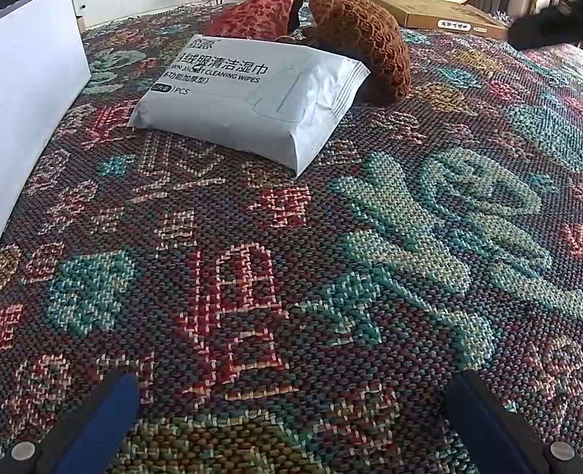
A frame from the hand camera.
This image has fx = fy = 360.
What's the straight distance from the patterned cloth located at [345, 276] over to the point at [314, 39] (millimeters)? Format: JSON
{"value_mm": 165}

Has the patterned cloth located at [345, 276] got more than 63 mm of space between it and the camera? Format: JSON
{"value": true}

From this vantage point, how far off is the point at [354, 357] (millimeters)? Format: JSON
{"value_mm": 119}

Which of the point at [101, 301] and the point at [572, 237] is the camera farther from? Format: JSON
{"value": "point at [572, 237]"}

